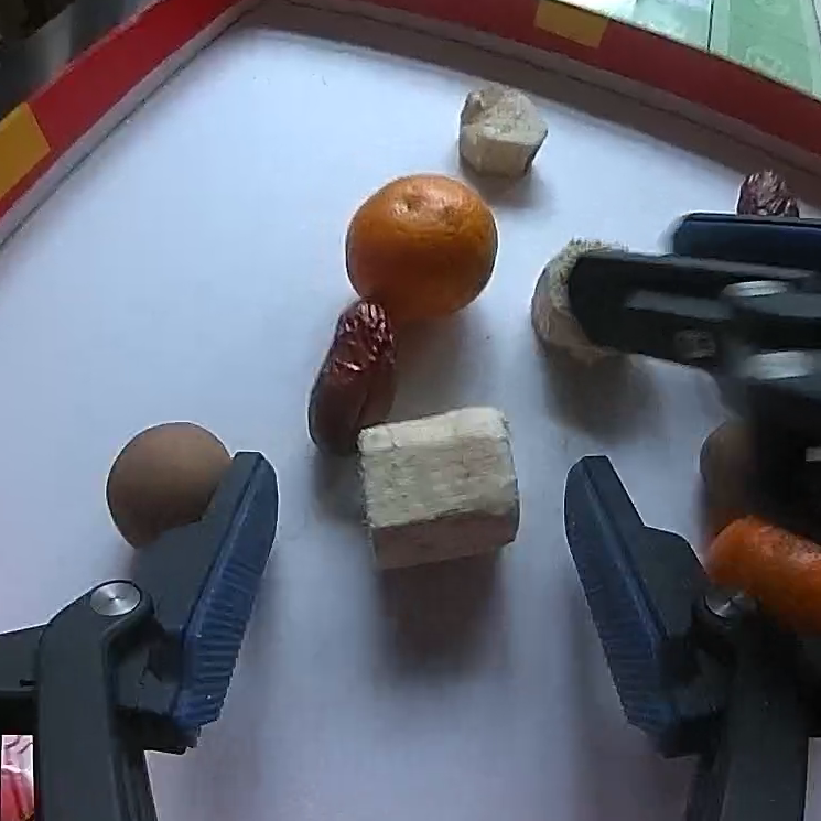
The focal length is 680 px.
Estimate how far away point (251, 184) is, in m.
0.189
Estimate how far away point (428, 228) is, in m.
0.142
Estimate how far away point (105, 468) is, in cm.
13.7
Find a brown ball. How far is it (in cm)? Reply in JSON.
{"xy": [165, 474], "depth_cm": 11.6}
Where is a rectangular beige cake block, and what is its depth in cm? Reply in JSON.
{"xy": [441, 484], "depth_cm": 11.1}
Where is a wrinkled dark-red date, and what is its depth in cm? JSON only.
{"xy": [356, 384], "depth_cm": 13.1}
